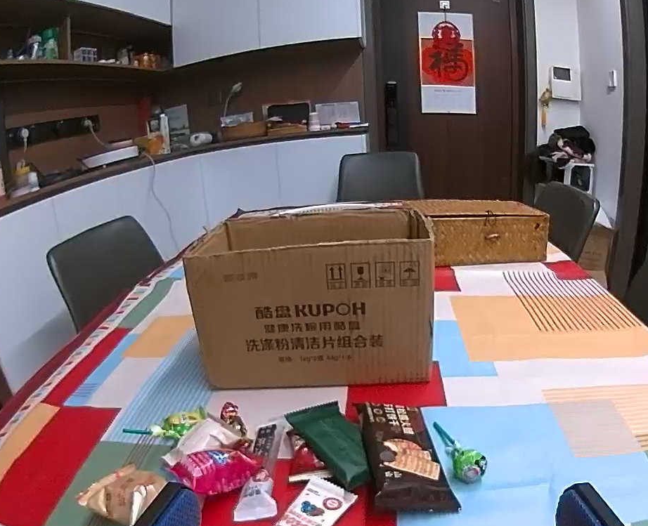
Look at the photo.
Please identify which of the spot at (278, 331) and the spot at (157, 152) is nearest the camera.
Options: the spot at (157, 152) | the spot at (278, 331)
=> the spot at (278, 331)
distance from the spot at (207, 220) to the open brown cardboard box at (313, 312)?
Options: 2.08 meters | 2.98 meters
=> 2.08 meters
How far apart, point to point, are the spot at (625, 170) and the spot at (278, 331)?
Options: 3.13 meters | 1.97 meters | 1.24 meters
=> 1.97 meters
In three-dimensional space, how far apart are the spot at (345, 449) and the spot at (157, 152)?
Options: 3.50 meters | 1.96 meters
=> 1.96 meters
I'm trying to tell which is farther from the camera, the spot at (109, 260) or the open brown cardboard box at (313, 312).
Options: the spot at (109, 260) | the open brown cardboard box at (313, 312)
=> the spot at (109, 260)
